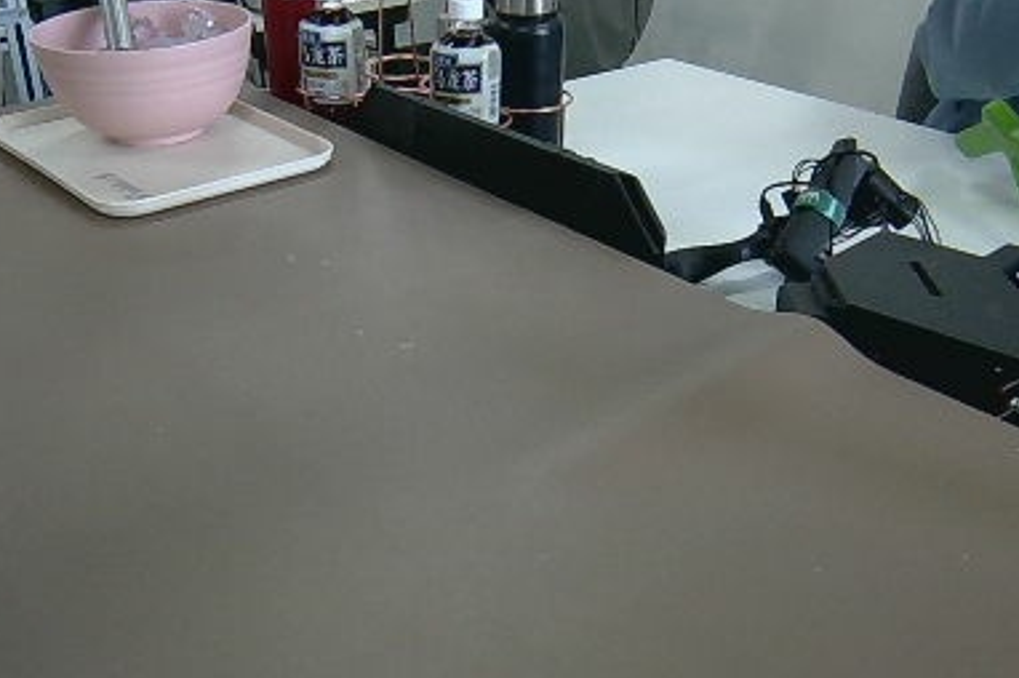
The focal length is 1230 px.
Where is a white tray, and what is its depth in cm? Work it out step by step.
Pixel: (252, 145)
Opposite edges: (25, 161), (329, 156)
Span in pixels = √((329 - 25)² + (161 - 156)²) = 304 px
True span ≈ 26.5 cm
Distance from the camera = focal length · true span / span in pixels = 1230 · 26.5 / 304 = 107.2 cm
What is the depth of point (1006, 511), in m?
0.59
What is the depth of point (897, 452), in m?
0.64
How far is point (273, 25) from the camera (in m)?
1.25
